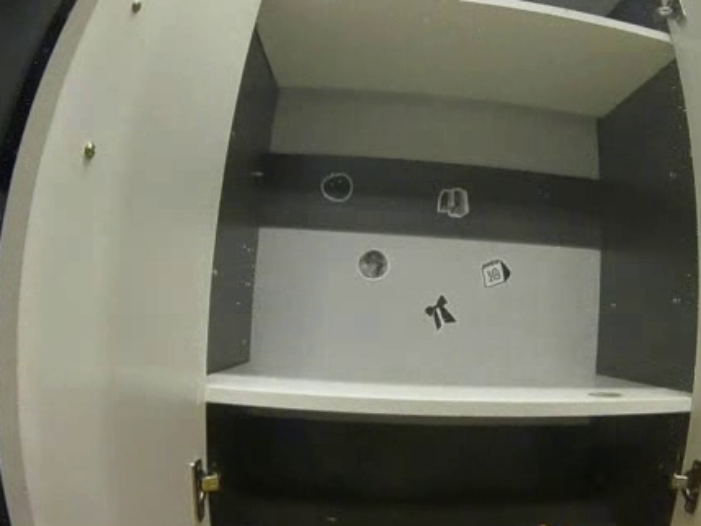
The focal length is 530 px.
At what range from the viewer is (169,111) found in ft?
0.971

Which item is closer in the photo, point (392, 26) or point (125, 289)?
point (125, 289)

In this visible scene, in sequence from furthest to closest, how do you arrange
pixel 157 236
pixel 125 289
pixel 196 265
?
1. pixel 196 265
2. pixel 157 236
3. pixel 125 289

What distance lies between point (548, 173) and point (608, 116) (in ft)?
0.452

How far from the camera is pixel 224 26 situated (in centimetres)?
37.1

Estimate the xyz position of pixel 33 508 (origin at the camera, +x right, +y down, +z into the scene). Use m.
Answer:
(-0.123, 0.098, 0.150)

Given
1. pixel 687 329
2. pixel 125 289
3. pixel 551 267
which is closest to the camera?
pixel 125 289

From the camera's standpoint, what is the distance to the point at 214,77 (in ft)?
1.228

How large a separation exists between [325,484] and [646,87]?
72.6 cm

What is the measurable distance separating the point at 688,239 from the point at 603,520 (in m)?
0.400

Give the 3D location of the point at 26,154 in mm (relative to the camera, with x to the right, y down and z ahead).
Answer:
(-123, -49, 168)

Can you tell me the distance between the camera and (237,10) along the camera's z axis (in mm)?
396

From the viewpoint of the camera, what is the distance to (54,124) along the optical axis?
6.86 inches

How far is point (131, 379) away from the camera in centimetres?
26.2

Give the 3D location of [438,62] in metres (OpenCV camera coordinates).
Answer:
(0.101, -0.284, 0.608)

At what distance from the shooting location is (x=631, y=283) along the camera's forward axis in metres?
0.588

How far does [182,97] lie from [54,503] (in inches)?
10.55

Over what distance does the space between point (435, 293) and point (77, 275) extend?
534mm

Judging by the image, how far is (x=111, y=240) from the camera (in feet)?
0.779

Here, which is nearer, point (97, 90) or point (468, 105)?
point (97, 90)

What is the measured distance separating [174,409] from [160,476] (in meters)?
0.053

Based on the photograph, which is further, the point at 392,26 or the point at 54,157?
the point at 392,26

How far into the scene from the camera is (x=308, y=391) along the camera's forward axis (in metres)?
0.421
